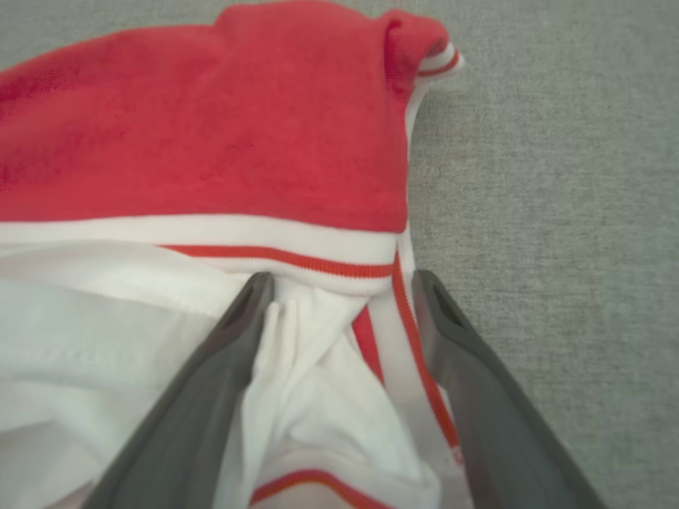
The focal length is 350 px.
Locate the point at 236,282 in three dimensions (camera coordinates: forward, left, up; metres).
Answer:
(0.102, 0.030, -0.008)

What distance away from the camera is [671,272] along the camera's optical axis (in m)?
0.10

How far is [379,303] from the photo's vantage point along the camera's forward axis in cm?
9.9

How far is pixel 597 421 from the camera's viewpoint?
0.09 m

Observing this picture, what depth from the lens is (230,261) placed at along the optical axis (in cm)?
10.4

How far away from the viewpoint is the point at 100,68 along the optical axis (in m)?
0.11

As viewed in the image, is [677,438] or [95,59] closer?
[677,438]

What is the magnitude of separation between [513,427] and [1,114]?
0.588ft

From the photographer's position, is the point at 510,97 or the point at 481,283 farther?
the point at 510,97

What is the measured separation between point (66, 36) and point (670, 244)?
0.25 meters

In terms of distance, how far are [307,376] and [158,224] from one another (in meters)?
0.07

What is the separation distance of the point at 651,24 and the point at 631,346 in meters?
0.14

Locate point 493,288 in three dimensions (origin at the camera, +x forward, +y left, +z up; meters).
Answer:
(0.101, -0.044, -0.010)

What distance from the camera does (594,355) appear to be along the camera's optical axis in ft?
0.31

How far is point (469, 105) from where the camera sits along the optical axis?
0.12 meters

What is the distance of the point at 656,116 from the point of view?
12.0 centimetres

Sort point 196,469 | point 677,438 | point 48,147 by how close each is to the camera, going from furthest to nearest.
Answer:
point 48,147 → point 677,438 → point 196,469

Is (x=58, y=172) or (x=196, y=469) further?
(x=58, y=172)

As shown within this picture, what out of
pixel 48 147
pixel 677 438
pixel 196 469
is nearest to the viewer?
pixel 196 469

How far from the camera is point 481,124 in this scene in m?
0.12

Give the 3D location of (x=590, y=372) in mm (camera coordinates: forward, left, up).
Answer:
(93, -66, -31)

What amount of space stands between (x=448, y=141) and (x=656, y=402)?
0.308 feet

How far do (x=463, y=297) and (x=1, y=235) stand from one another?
150mm
